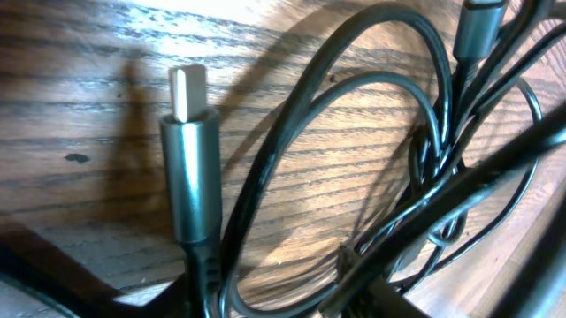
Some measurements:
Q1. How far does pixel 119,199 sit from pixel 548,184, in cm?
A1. 73.5 cm

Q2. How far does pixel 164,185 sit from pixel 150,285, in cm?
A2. 3.5 cm

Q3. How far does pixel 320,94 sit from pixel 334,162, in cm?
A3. 3.1 cm

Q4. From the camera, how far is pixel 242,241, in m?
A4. 0.085 m

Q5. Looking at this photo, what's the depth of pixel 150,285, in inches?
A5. 3.3 in

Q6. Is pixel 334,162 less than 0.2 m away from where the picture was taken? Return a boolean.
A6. True

